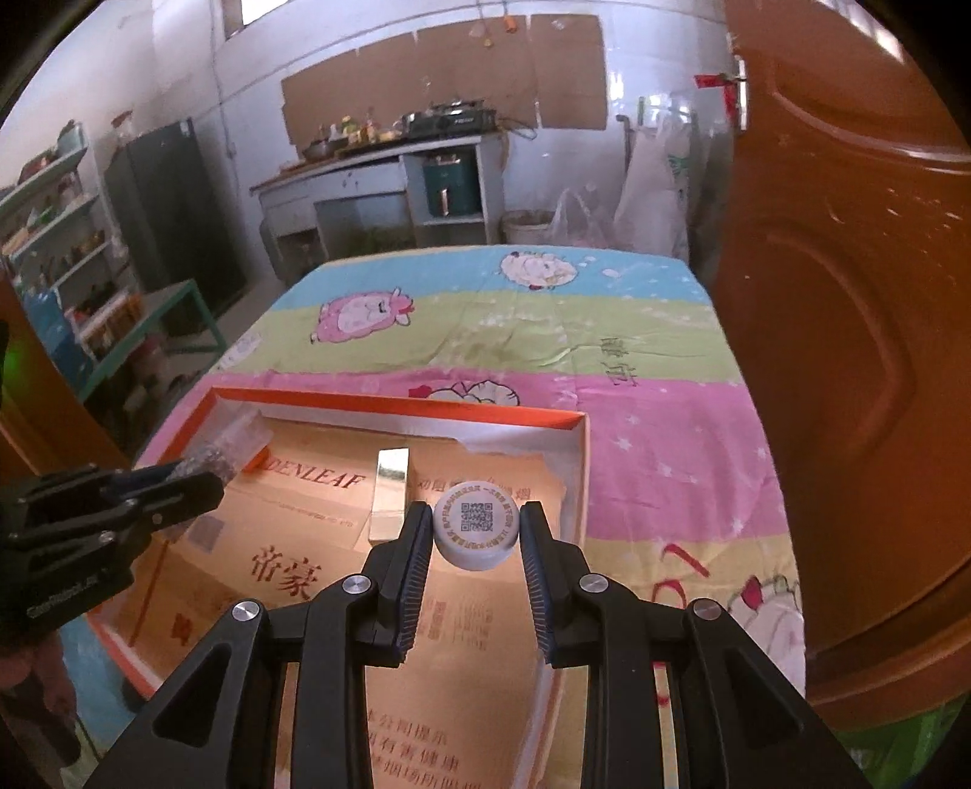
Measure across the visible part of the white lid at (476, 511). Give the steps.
Physical size ≈ 3.0 cm
Opposite edges: (476, 480), (476, 570)
Size in pixels = 570 - 480 = 90 px
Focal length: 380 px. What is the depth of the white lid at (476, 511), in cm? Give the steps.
Depth = focal length × physical size / size in pixels = 380 × 3.0 / 90 = 12.7 cm
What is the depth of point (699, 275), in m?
1.141
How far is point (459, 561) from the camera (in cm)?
11.3
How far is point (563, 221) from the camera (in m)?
1.023
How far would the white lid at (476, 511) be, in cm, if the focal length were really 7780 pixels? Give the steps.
Depth = focal length × physical size / size in pixels = 7780 × 3.0 / 90 = 259.3 cm
